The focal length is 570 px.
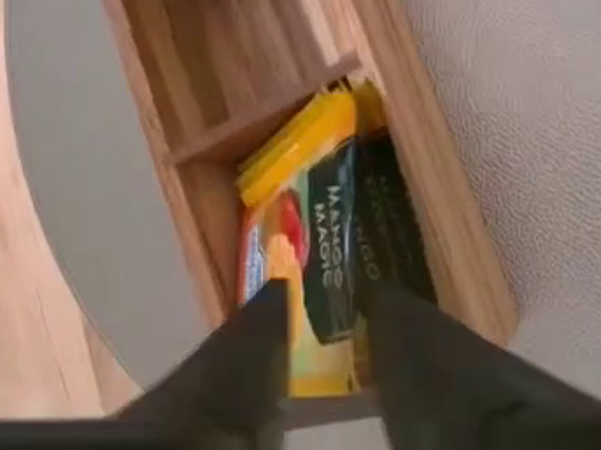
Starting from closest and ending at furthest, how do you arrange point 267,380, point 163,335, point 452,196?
point 267,380 < point 452,196 < point 163,335

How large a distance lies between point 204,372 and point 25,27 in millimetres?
270

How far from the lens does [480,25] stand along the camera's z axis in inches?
6.77

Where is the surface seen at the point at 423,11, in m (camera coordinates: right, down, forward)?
(0.039, -0.068, 0.180)

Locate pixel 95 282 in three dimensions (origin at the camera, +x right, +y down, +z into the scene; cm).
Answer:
(-9.9, 2.8, 27.0)

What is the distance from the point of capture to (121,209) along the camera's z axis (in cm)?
25.5

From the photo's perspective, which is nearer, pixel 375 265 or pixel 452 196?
pixel 375 265

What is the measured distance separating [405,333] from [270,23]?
144mm

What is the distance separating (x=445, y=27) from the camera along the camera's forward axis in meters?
0.177

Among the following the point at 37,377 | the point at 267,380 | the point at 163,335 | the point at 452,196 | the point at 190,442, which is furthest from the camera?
the point at 37,377

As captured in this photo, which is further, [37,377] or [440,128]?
[37,377]

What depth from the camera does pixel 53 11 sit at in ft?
0.864

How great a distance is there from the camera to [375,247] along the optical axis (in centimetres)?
13.1

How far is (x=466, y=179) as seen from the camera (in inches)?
7.05

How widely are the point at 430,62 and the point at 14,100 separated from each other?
21.7 cm

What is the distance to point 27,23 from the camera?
27.4 cm

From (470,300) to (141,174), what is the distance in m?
0.162

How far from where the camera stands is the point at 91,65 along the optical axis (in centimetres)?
25.4

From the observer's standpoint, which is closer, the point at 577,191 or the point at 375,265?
the point at 375,265

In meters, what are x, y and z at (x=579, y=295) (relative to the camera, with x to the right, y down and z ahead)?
(0.081, 0.020, 0.168)

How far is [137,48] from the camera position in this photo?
0.579 feet

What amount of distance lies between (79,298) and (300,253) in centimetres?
17.7
